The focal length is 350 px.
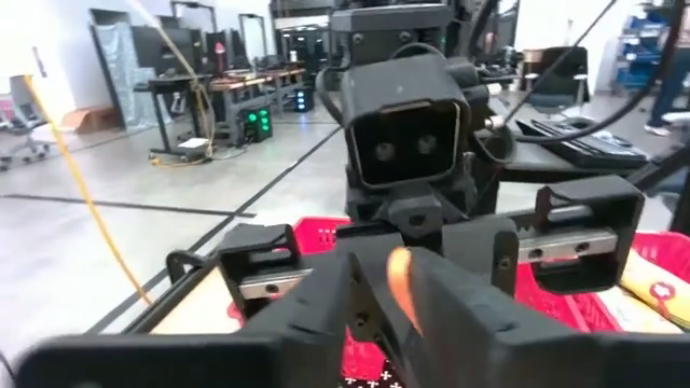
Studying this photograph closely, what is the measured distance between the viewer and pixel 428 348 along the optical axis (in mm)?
89

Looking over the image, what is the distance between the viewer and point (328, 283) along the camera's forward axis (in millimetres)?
78

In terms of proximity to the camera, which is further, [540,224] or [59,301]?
[59,301]

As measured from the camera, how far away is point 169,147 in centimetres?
427.0

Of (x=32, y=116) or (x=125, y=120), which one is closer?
(x=32, y=116)

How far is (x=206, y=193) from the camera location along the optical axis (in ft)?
10.637

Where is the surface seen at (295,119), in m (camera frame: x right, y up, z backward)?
(-0.904, 1.365, -6.085)

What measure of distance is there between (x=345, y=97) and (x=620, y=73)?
678.3 centimetres

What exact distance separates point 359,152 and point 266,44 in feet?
20.565

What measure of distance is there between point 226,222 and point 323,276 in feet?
9.042

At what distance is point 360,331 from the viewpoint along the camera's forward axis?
0.496 feet

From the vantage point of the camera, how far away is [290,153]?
4279 mm

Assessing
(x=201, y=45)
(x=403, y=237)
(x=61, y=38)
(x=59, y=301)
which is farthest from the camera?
(x=61, y=38)

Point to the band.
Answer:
(399,274)

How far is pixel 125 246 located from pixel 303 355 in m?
2.815

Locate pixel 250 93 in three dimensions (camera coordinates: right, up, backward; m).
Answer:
(-1.471, 1.578, -5.276)

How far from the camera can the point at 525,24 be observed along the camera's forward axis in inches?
189.91

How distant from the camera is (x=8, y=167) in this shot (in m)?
4.201
